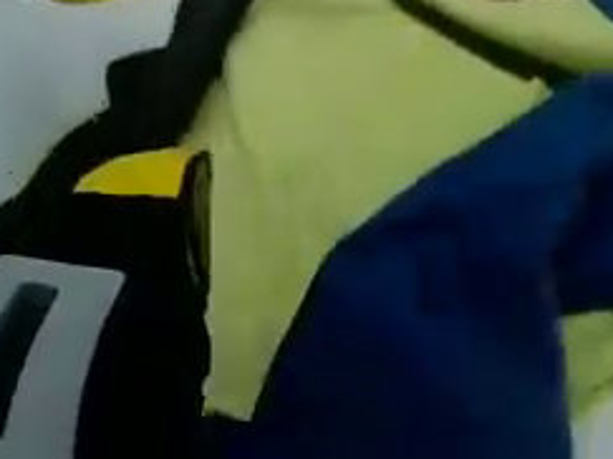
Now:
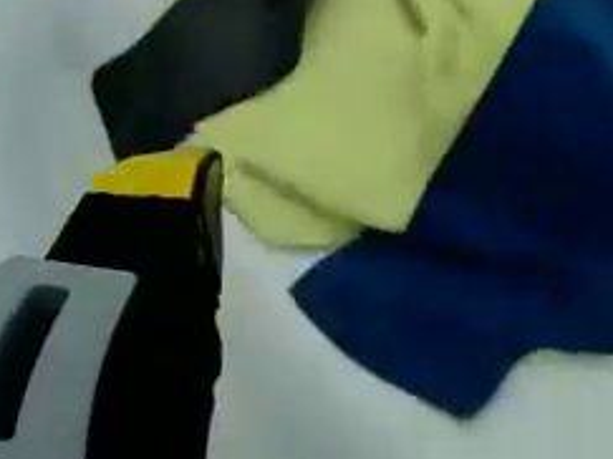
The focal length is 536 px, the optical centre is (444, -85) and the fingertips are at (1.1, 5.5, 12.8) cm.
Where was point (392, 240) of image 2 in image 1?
[242, 425]
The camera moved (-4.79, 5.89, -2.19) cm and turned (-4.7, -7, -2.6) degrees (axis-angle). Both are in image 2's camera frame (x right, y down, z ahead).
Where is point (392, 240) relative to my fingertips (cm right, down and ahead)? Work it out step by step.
Same point in image 1: (242, 425)
Lens distortion: too large to triangulate
Estimated depth ≈ 16.7 cm
Right of the camera ≈ -1.9 cm
Down from the camera ≈ 11.7 cm
Offset = (right, down, depth) - fingertips = (-1.9, 11.7, 16.7) - (1.1, 5.5, 12.8) = (-3.0, 6.2, 3.9) cm
If I closed now, would that point be between the fingertips? no
